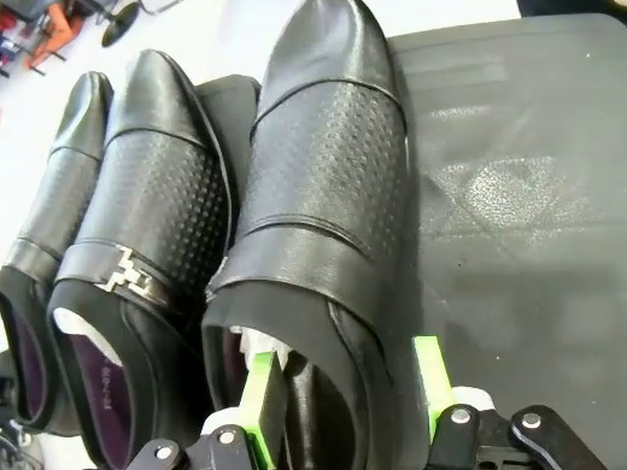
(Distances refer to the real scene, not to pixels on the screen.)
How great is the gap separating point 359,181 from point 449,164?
0.205 ft

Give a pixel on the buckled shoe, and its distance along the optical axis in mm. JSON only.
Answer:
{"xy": [151, 251], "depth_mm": 216}

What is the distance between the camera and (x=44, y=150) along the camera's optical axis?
2437 millimetres

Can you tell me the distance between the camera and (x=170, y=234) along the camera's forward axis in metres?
0.224

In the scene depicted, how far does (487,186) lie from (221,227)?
0.483 ft

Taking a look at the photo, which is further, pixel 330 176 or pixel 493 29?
pixel 493 29

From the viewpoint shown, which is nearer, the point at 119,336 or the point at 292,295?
the point at 292,295

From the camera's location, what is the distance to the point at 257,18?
1795mm

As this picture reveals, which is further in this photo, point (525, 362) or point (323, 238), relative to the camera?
point (525, 362)

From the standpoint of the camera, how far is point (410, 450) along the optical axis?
0.216m

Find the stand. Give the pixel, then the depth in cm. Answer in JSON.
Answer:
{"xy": [519, 215], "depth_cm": 19.6}

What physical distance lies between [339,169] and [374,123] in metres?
0.029

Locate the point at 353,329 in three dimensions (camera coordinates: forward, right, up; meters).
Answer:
(0.154, 0.014, -0.034)

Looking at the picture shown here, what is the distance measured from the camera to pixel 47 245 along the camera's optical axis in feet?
0.823

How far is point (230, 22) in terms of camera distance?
1.881m

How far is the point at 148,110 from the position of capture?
247 mm

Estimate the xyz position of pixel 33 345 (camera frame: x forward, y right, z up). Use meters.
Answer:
(0.270, -0.208, -0.079)

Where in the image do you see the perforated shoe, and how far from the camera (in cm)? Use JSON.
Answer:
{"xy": [327, 189], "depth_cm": 17.3}

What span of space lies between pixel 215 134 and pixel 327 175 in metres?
0.116

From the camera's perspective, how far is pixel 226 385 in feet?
0.575
